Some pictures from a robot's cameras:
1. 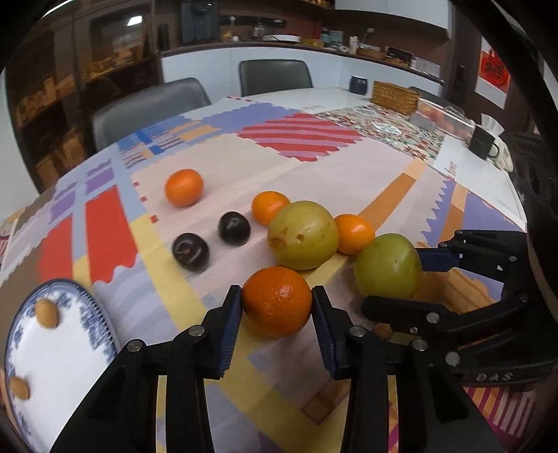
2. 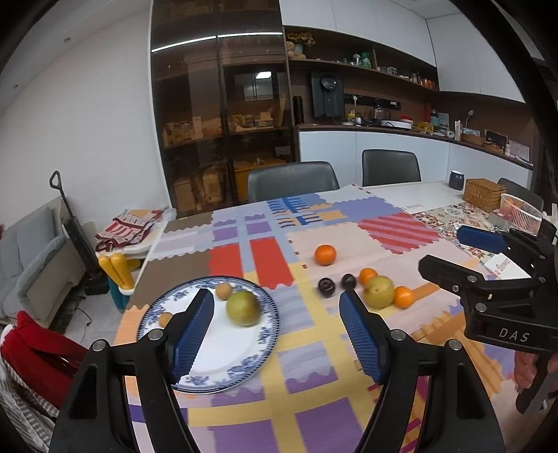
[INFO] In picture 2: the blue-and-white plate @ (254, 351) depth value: 0.235 m
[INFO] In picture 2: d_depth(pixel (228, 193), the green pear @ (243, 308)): 1.134 m
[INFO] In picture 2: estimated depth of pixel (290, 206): 0.674 m
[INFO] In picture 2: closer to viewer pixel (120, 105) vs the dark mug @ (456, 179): the dark mug @ (456, 179)
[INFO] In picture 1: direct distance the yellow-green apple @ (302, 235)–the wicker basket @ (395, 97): 0.773 m
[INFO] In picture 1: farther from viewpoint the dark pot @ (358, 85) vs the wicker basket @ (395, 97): the dark pot
